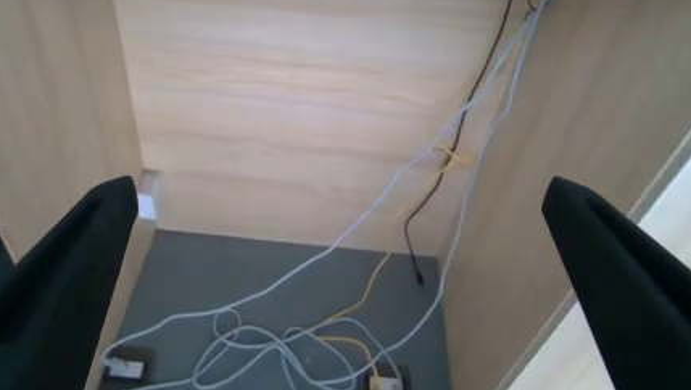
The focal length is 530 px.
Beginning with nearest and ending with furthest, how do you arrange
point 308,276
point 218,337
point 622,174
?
point 622,174 → point 218,337 → point 308,276

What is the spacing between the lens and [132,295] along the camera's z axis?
3.815ft

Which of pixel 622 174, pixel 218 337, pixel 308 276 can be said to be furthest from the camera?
pixel 308 276

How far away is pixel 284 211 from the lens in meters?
1.25

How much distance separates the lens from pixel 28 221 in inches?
28.23

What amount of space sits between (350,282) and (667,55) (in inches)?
31.97

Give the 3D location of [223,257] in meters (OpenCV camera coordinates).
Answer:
(-0.291, 0.150, 1.258)

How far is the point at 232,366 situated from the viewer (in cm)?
109.2

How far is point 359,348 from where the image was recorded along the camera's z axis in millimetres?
1147

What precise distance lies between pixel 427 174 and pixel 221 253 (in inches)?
20.24

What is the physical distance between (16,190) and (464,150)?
31.67 inches

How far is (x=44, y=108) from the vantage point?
721 mm

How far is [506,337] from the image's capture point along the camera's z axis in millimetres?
895

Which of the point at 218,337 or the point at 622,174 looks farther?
the point at 218,337

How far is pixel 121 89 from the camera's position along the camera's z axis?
3.190ft

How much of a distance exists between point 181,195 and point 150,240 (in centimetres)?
12.9

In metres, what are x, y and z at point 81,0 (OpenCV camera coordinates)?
(-0.398, -0.292, 0.792)

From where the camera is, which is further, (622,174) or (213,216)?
(213,216)

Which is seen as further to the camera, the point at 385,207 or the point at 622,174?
the point at 385,207

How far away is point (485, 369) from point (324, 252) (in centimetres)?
47.8

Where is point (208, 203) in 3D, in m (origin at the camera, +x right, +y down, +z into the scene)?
(-0.320, 0.023, 1.238)

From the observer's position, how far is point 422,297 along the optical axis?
4.080 feet

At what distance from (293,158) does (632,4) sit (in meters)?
0.67
